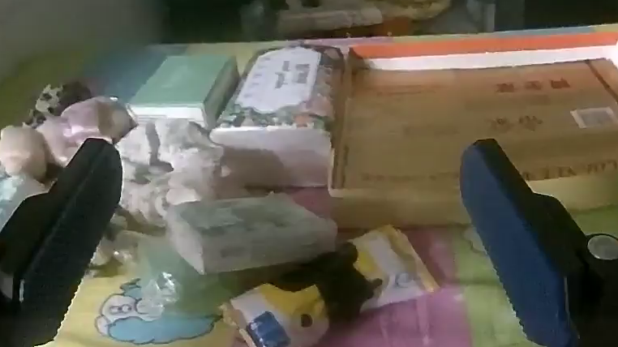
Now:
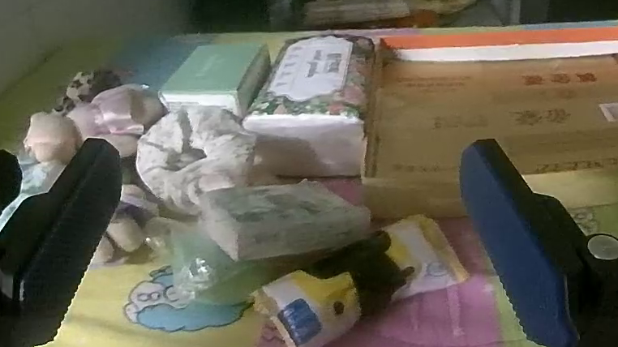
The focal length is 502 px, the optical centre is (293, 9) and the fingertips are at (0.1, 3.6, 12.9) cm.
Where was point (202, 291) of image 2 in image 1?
[170, 304]
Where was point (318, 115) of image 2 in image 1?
[285, 127]
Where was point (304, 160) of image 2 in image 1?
[272, 172]
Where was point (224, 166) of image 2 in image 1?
[190, 179]
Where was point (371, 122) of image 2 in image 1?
[340, 133]
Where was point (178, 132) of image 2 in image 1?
[146, 145]
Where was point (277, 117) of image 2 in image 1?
[244, 129]
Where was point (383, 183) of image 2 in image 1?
[350, 194]
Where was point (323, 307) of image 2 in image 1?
[290, 320]
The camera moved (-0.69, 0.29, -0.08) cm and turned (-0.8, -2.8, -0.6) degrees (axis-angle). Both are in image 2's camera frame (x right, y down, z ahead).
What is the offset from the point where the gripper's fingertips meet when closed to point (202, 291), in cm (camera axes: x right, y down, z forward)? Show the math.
Same point in image 1: (170, 304)
Lens distortion: too large to triangulate
Estimated depth: about 21.9 cm
Right of the camera: about -4.6 cm
Down from the camera: about 14.1 cm
Offset = (right, down, depth) - fingertips = (-4.6, 14.1, 21.9) - (0.1, 3.6, 12.9) = (-4.7, 10.5, 9.0) cm
Between the fingers? no
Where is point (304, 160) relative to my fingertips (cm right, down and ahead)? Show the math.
Same point in image 1: (272, 172)
Lens distortion: small
With the camera's turn undone = (272, 172) rotated by (0.8, 2.8, 0.6) degrees = (295, 164)
Disparity in x = 295 - 304 = -9 px, too small to triangulate
Estimated depth: about 33.8 cm
Right of the camera: about 0.8 cm
Down from the camera: about 10.6 cm
Offset = (right, down, depth) - fingertips = (0.8, 10.6, 33.8) - (0.1, 3.6, 12.9) = (0.7, 7.0, 20.9) cm
Between the fingers? no
